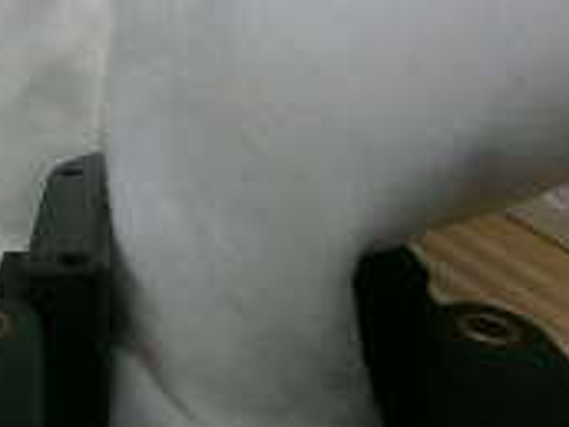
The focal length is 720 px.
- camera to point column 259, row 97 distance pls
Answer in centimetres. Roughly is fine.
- Approximately 8 centimeters
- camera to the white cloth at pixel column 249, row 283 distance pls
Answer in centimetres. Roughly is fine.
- Approximately 8 centimeters
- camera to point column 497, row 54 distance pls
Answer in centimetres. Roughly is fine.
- Approximately 7 centimeters
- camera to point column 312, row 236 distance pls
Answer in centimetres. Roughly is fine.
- Approximately 8 centimeters
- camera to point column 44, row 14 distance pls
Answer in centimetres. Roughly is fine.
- Approximately 10 centimeters
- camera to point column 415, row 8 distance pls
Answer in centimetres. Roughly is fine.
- Approximately 7 centimeters
